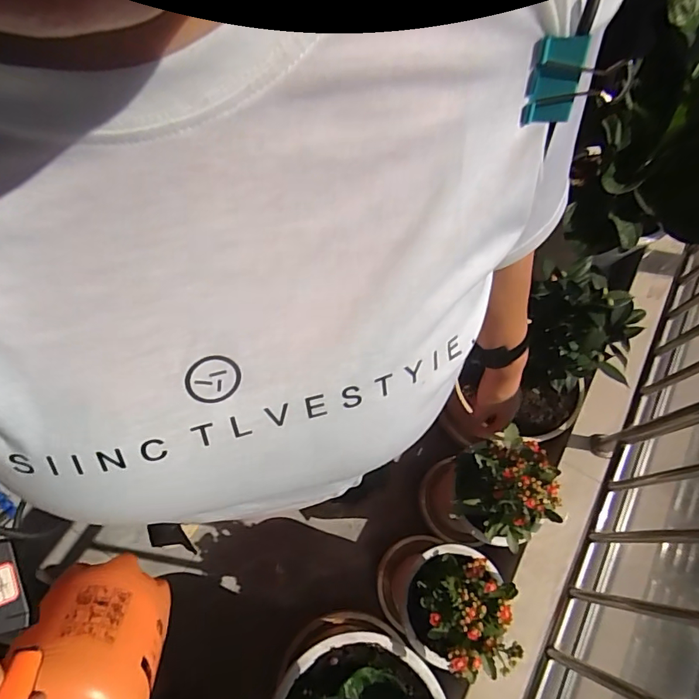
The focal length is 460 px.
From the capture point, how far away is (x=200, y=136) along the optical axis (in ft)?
0.512

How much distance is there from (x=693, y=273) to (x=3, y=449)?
1.708 metres

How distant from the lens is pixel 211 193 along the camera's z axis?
0.540 feet

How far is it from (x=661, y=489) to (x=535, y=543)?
0.312m

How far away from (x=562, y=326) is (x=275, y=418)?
0.863 metres

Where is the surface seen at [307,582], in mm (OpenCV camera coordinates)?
(-115, 642, 1275)

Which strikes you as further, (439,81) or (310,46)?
(439,81)

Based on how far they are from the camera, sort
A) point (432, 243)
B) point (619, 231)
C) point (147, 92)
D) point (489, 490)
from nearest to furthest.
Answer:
point (147, 92) < point (432, 243) < point (489, 490) < point (619, 231)

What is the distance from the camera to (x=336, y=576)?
1.273m

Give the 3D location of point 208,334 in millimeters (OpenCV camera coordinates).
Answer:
(-59, -6, 193)

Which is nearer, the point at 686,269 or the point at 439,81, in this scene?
the point at 439,81

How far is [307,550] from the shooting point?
1323 mm

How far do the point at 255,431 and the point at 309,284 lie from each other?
7.6 cm

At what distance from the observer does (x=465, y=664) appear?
78.3 centimetres

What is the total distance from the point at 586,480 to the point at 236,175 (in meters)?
1.164

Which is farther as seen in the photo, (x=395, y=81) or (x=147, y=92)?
(x=395, y=81)

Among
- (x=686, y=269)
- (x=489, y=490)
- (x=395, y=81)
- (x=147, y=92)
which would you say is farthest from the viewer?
(x=686, y=269)

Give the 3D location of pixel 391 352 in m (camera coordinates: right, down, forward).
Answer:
(0.020, 0.001, 0.224)

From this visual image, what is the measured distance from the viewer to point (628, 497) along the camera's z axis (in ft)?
3.601

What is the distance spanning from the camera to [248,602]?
124.1 centimetres

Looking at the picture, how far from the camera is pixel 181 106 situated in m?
0.149

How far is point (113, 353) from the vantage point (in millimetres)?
183

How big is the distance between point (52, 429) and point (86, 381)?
0.098 feet
